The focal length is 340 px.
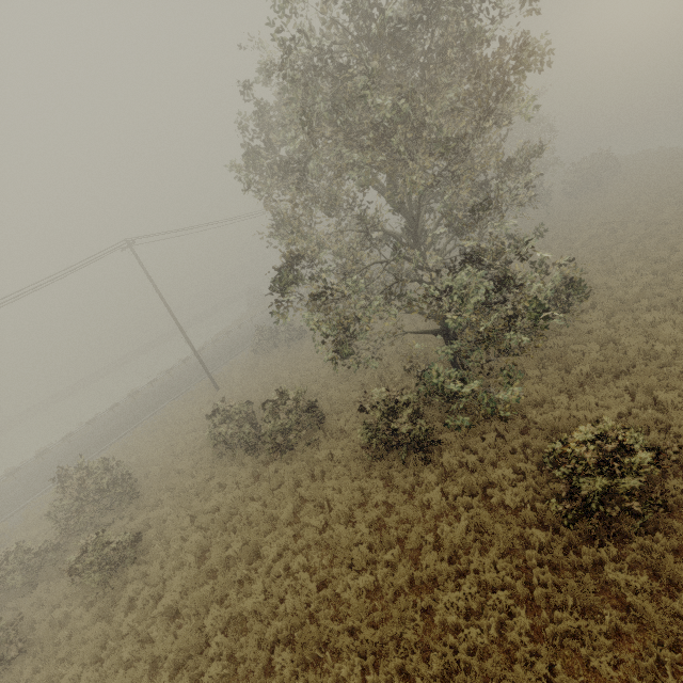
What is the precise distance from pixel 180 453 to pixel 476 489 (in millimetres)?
16698

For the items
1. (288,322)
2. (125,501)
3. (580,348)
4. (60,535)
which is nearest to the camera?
(580,348)

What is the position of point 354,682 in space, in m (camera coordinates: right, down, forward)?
(0.29, 7.33, 7.34)

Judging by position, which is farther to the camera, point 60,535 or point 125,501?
point 125,501

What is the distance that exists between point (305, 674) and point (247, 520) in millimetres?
5485

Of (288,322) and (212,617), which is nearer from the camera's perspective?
(212,617)

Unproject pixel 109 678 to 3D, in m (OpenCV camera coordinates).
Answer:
(-6.41, 9.30, 9.44)

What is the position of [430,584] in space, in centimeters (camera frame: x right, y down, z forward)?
(219, 595, 838)

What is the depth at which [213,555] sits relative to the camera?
37.3ft

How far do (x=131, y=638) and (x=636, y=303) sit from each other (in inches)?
887

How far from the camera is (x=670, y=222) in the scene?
20562 mm

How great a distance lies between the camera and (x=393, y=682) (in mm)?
7023

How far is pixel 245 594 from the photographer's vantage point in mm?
10016

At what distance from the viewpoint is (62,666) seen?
407 inches

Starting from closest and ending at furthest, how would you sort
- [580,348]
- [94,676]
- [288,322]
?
[94,676], [580,348], [288,322]

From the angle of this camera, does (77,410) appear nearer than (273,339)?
No

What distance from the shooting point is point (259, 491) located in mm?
13922

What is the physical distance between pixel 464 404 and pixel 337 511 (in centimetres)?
535

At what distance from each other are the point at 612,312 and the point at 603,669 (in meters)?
13.7

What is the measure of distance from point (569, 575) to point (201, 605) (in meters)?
9.89

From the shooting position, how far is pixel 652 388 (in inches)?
414

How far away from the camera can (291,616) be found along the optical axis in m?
8.52

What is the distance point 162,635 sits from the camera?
9.87 metres
